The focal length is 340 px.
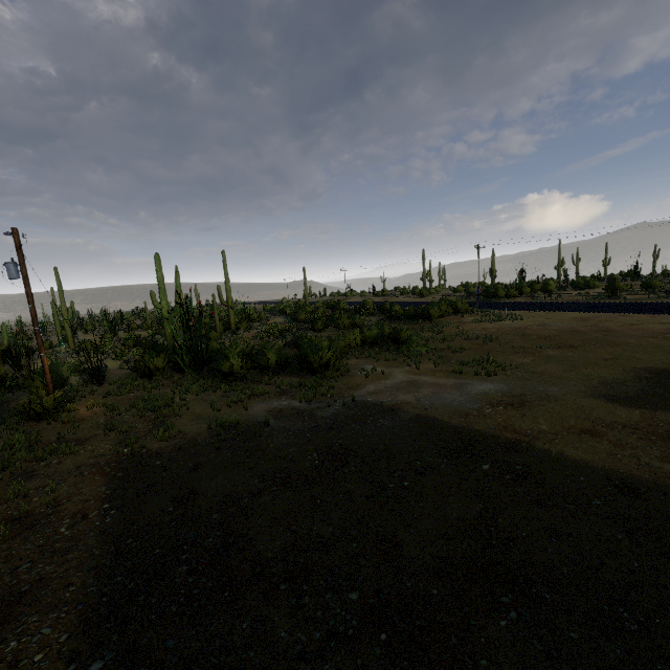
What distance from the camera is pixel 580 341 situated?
762 inches

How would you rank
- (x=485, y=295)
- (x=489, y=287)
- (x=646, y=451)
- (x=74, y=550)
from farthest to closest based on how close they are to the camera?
(x=489, y=287) → (x=485, y=295) → (x=646, y=451) → (x=74, y=550)

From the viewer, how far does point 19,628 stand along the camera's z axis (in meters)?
4.97

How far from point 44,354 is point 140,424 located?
5.82m

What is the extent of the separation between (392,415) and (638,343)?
15.3 meters

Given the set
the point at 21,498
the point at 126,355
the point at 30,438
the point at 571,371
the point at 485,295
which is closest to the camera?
the point at 21,498

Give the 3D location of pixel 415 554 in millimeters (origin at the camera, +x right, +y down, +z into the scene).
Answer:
(1328, 3637, 5555)

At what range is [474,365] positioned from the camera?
55.6 ft

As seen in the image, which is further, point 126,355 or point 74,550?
point 126,355

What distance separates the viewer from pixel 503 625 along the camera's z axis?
168 inches

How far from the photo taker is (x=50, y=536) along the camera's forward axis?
279 inches

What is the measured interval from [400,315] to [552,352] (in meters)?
17.7

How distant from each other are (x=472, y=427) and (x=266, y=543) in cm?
683

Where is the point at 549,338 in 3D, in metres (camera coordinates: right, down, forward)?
(13.34, 0.23, 20.88)

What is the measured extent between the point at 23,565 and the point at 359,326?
29177 millimetres

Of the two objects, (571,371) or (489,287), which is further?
(489,287)

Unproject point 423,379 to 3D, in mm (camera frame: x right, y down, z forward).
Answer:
(4140, 2082, 15680)

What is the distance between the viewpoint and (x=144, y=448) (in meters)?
11.0

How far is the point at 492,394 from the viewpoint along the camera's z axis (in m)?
12.7

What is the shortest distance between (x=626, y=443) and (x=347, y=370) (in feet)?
38.9

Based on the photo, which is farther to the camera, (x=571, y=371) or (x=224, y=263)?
(x=224, y=263)

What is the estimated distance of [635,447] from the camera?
8.20 meters

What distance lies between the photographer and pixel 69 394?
59.0 feet
